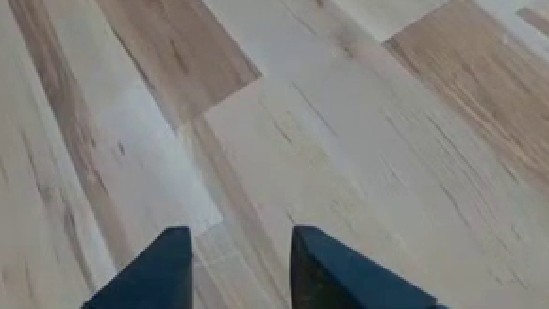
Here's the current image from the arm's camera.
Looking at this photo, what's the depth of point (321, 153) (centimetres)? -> 22.8 cm.
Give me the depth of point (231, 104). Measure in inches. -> 9.9 in.
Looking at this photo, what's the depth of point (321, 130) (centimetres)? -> 23.3 cm.
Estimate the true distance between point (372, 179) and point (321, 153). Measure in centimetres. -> 2.2 cm.
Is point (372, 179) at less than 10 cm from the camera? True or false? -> False.
